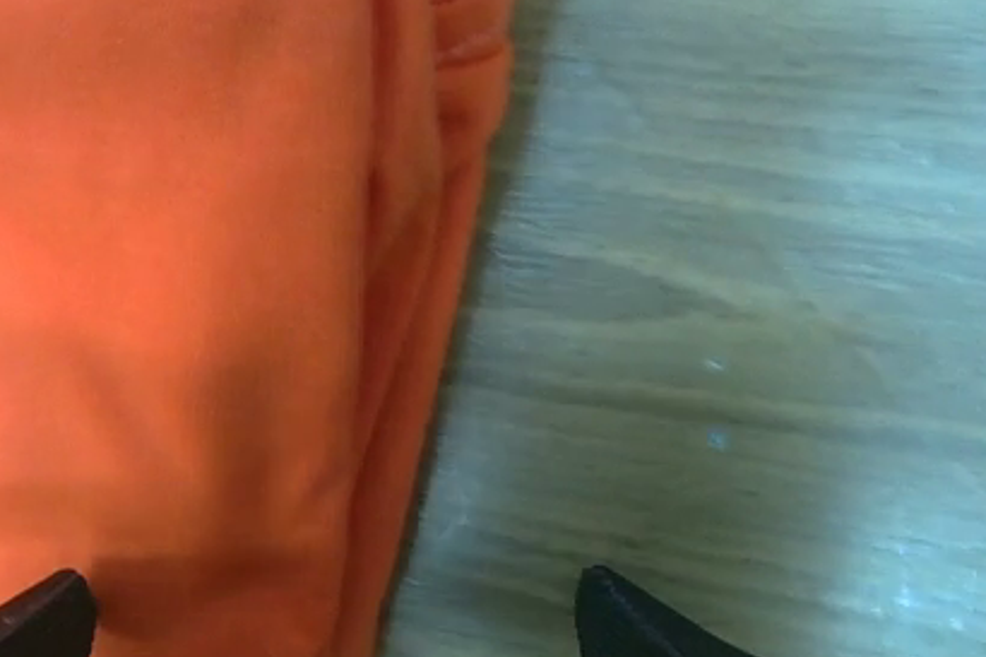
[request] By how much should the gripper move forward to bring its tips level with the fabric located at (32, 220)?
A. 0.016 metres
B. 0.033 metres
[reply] B
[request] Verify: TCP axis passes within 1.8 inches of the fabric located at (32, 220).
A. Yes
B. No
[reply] B
